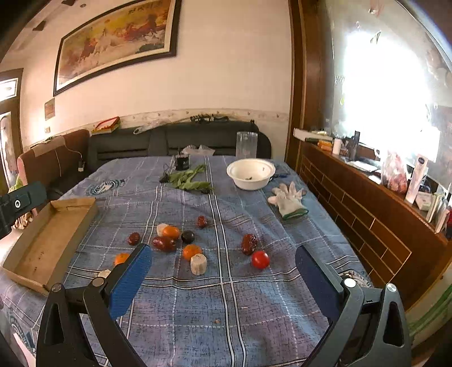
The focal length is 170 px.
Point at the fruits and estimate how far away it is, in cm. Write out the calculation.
Pixel: (192, 251)
Edge pixels: (182, 257), (199, 246)
Size in the image = √((199 − 182)² + (257 − 246)²) = 20 px
Physical size ≈ 3.4 cm
Distance = focal length × physical size ÷ size in the image = 170 × 3.4 ÷ 20 = 28.9 cm
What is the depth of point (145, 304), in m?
0.194
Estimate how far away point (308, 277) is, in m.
0.081
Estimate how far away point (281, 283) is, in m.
0.232
